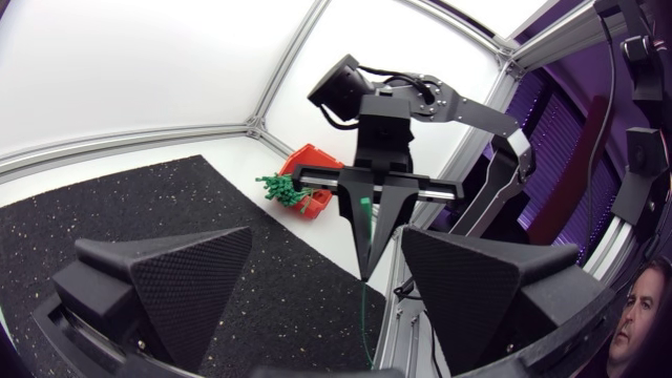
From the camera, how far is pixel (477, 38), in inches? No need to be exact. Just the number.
24

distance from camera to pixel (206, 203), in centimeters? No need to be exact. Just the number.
45

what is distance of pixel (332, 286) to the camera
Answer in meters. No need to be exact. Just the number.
0.43

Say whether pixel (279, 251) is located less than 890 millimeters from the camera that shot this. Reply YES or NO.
YES

